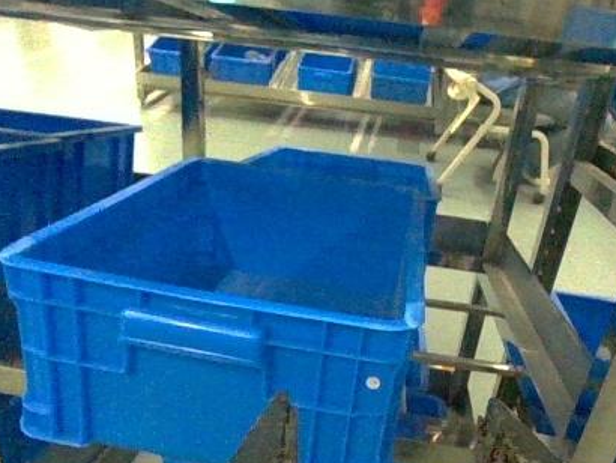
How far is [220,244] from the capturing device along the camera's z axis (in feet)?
2.852

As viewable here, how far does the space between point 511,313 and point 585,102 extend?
0.384 metres

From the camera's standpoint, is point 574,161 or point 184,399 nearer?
point 184,399

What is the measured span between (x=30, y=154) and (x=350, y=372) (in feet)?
2.261

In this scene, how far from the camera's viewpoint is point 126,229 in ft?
2.140

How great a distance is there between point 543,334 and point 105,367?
63.4cm

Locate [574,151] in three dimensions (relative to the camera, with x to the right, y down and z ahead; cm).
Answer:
(47.5, -14.3, 106.8)

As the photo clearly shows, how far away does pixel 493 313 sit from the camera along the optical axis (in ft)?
3.319

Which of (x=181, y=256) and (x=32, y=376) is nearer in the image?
(x=32, y=376)

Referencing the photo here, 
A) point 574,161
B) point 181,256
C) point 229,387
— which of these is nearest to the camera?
point 229,387

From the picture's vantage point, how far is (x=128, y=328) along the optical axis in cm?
44.3

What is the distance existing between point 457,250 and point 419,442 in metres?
0.729

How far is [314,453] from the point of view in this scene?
456 millimetres

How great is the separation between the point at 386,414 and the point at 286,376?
0.267 ft

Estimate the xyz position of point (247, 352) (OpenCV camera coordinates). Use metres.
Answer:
(-0.044, 0.087, 0.426)

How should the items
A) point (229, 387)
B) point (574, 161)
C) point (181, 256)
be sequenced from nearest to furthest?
1. point (229, 387)
2. point (181, 256)
3. point (574, 161)

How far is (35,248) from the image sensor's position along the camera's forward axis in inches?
20.19

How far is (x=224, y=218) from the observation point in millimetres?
858

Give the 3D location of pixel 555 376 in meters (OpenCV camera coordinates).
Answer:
(0.312, 0.184, 0.738)

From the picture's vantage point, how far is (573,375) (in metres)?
0.713

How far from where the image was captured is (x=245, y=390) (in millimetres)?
446

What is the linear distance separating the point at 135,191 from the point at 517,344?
0.566m

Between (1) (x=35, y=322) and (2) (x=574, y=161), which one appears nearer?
(1) (x=35, y=322)
